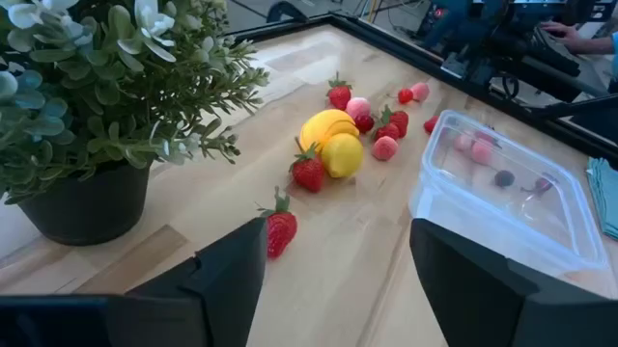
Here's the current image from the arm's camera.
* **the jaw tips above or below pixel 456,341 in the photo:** above
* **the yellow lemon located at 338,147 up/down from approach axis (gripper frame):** down by 22 mm
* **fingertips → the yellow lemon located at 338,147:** 200 mm
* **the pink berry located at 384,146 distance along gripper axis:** 241 mm
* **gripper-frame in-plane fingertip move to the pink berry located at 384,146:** right by 70 mm / down by 31 mm
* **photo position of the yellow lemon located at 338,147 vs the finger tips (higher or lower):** higher
